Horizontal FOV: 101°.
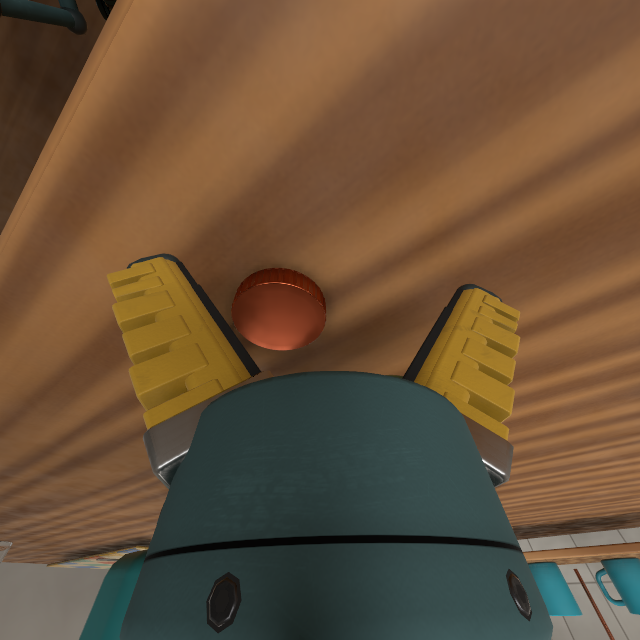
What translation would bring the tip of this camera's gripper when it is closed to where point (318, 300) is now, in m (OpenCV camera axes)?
(-0.002, -0.001, 0.033)

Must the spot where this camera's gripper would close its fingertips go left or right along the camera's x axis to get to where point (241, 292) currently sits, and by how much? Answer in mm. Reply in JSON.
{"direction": "left", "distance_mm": 45}

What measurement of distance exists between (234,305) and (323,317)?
0.173 ft

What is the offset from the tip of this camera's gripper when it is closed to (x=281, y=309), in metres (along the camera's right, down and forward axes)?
(-0.024, 0.004, 0.036)

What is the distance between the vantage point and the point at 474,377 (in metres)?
0.072

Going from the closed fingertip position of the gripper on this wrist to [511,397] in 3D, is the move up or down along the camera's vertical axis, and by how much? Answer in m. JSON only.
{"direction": "down", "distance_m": 0.030}

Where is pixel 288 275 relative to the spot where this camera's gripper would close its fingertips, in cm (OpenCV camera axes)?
(-1.9, -1.5, 2.9)

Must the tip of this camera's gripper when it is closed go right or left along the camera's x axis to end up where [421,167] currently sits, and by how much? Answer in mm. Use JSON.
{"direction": "right", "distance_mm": 45}

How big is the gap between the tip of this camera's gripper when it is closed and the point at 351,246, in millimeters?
43

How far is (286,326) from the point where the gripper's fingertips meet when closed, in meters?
0.053

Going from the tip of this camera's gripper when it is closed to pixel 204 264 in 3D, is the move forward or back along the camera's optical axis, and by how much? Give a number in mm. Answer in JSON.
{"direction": "forward", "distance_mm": 31}

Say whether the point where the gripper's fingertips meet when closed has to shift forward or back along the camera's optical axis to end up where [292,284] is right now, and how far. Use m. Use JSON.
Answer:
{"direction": "forward", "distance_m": 0.025}

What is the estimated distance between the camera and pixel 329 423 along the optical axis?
0.040 meters

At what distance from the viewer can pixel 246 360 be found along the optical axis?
70 mm

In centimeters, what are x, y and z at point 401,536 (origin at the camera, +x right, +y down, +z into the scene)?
(1.0, 2.5, 3.1)

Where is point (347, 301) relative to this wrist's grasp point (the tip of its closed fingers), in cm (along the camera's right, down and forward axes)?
(1.7, -0.2, 5.3)

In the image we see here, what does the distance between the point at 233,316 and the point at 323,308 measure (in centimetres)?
5.4

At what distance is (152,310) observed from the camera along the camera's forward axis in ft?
0.247

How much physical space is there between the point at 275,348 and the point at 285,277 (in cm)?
5.6

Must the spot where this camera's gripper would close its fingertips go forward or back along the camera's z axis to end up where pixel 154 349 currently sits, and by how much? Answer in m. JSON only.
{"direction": "back", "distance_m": 0.051}
